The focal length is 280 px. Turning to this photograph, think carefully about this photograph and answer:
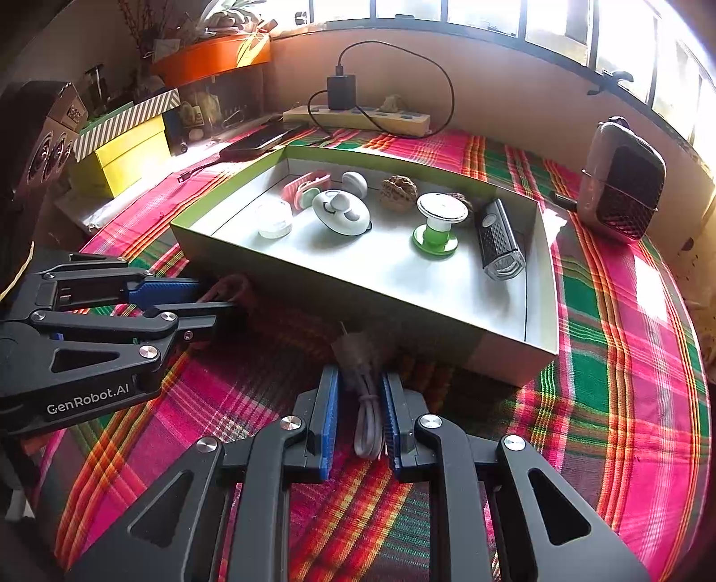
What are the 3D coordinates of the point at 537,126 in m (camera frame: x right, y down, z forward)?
(0.329, -0.315, 0.342)

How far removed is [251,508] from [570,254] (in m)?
0.276

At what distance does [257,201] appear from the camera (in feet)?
0.751

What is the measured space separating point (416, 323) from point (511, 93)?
1.619 ft

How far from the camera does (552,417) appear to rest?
0.108m

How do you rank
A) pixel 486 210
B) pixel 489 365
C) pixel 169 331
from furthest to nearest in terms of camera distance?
1. pixel 486 210
2. pixel 489 365
3. pixel 169 331

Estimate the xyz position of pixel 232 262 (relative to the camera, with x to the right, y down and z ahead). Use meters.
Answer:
(-0.073, -0.022, 0.150)

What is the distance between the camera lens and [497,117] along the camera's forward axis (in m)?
0.372

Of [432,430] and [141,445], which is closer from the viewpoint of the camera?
[432,430]

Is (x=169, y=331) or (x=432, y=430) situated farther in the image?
(x=169, y=331)

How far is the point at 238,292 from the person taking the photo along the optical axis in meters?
0.143

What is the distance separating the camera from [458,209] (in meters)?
0.165

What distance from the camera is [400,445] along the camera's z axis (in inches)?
2.76

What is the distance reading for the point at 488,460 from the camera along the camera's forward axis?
0.203 feet

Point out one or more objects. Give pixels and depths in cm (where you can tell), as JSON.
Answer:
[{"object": "box", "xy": [544, 285], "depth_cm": 13.3}, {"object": "bundled white cable", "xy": [365, 402]}]

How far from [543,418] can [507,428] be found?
0.023 m

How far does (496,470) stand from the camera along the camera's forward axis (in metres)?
0.060

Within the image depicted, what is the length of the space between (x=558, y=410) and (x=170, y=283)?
0.729 ft
